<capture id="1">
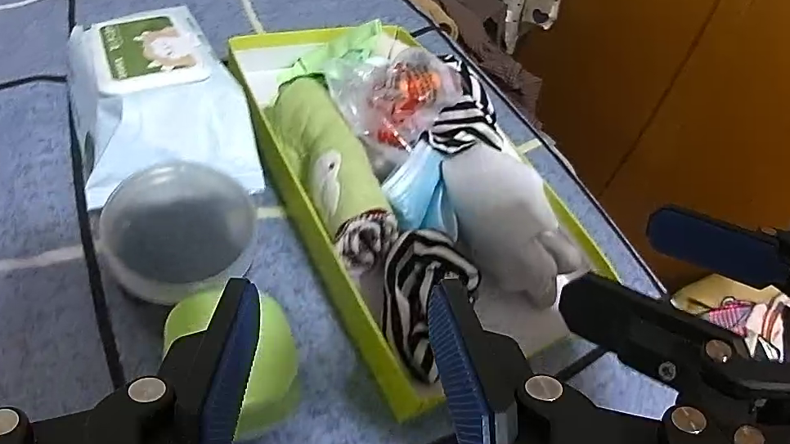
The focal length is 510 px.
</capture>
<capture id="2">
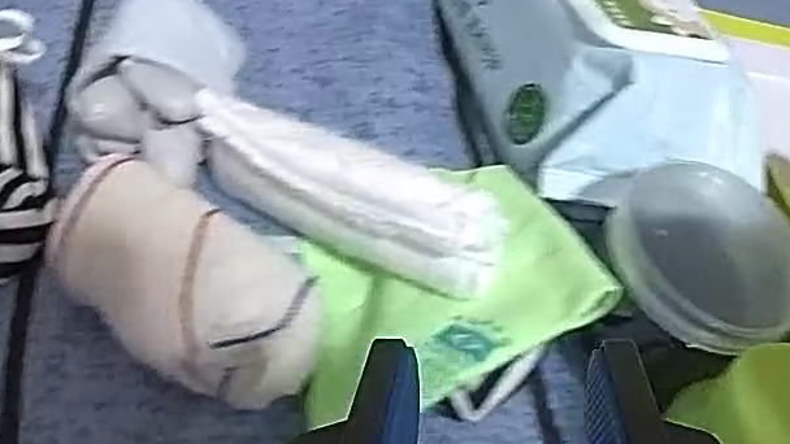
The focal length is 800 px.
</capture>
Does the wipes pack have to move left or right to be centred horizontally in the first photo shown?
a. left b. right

b

